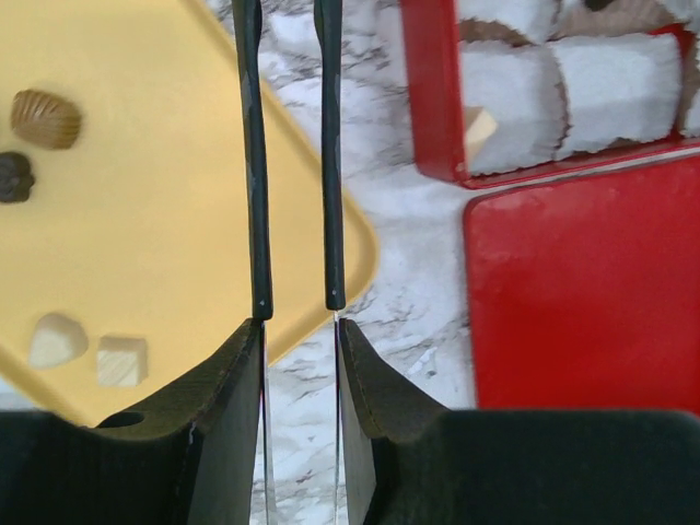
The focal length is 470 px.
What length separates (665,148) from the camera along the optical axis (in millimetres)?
266

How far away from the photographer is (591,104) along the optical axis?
0.987 feet

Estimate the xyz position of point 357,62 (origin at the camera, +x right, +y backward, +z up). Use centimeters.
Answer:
(0.4, -26.8, 11.2)

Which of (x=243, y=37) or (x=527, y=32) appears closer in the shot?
(x=243, y=37)

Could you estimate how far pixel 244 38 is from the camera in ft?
0.414

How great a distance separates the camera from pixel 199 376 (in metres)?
0.093

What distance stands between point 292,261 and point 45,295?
14.4cm

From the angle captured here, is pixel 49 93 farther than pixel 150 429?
Yes

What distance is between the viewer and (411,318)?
0.319 metres

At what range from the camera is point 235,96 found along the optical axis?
0.256 metres

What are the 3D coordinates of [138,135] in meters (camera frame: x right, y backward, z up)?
(-0.115, -0.251, 0.069)

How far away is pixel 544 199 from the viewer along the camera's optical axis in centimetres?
31.4

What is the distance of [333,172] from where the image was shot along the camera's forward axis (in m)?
0.130

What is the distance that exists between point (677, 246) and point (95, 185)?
0.386 m

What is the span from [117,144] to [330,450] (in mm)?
242

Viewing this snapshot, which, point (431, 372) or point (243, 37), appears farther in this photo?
point (431, 372)

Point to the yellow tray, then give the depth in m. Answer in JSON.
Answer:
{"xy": [163, 219], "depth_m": 0.266}

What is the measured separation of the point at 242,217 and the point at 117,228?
7.0cm
